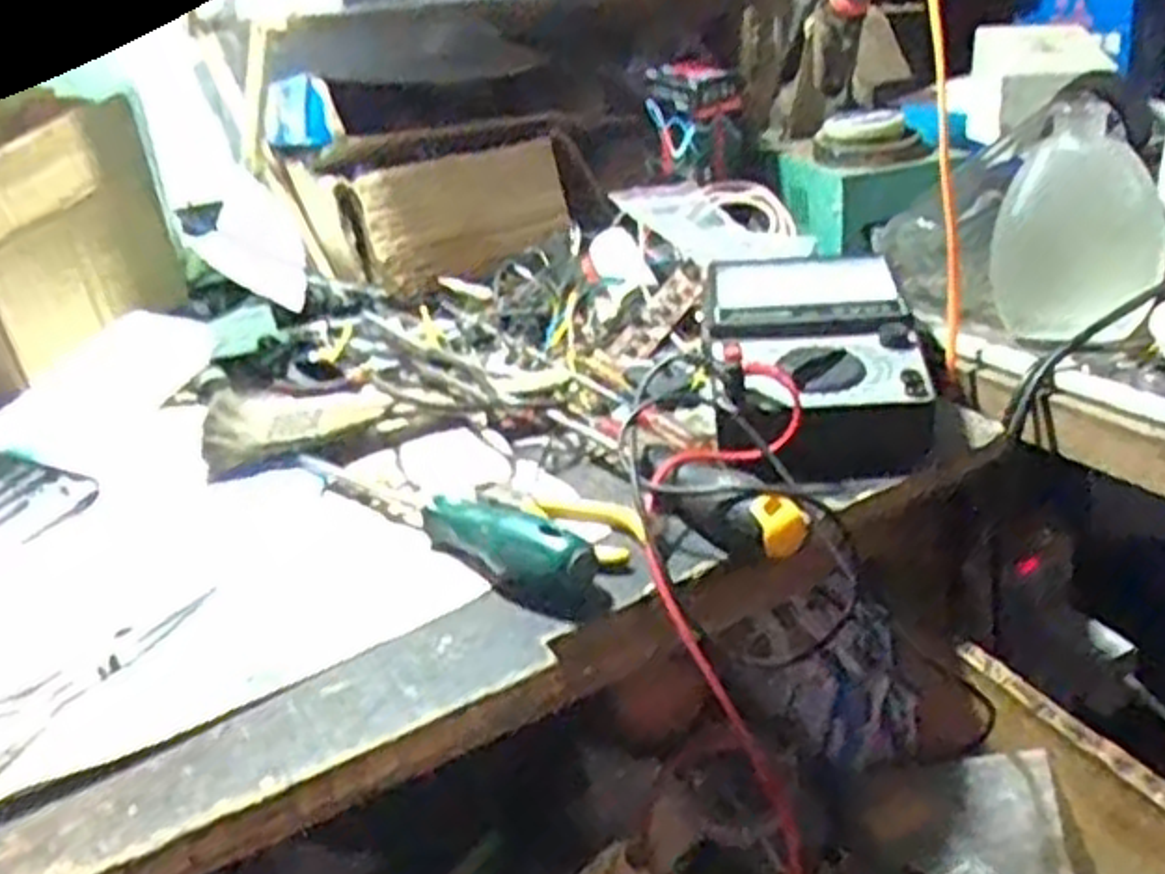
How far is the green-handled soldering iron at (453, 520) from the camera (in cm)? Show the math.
Opposite edges: (297, 461), (600, 570)
True size across the line of sight ≈ 14.9 cm
Apparent size = sqrt((600 - 297)^2 + (570 - 461)^2) = 322 px
Focal length ≈ 1120 px
Depth = focal length * true size / apparent size = 1120 * 14.9 / 322 = 51.8 cm
